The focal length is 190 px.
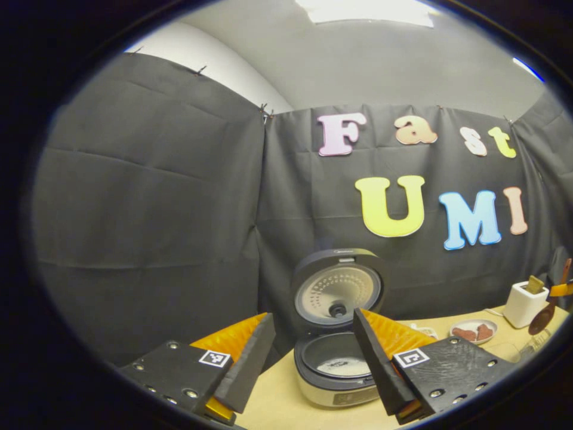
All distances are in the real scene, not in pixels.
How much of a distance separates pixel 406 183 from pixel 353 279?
64.4 centimetres

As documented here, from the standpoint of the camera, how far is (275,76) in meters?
2.079

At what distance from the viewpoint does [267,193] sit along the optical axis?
3.567 ft

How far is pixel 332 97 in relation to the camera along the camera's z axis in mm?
2345

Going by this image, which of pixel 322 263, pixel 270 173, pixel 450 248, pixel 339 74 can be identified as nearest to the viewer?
pixel 322 263

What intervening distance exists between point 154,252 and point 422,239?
1098mm

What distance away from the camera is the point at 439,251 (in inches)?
25.19

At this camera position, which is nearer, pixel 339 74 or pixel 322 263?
pixel 322 263

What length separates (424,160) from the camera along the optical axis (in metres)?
0.748

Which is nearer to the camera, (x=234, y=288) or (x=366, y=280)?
(x=366, y=280)

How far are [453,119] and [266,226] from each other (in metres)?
1.380

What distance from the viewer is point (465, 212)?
23.84 inches

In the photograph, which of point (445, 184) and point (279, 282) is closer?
point (445, 184)

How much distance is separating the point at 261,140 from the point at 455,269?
1.434 metres

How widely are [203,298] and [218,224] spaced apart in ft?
1.267

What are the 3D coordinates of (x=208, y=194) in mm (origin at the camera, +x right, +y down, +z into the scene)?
(-363, -107, 828)

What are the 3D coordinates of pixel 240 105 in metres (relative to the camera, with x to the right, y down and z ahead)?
(-0.341, -0.836, 1.074)

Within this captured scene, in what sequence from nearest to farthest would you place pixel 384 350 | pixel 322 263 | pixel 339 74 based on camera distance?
pixel 384 350 < pixel 322 263 < pixel 339 74

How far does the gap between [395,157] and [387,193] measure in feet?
0.795

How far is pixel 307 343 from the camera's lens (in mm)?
370

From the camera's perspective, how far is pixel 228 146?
971mm

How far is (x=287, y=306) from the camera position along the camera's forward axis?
92.3 centimetres

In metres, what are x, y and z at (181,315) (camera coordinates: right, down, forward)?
(-0.434, 0.440, 0.572)
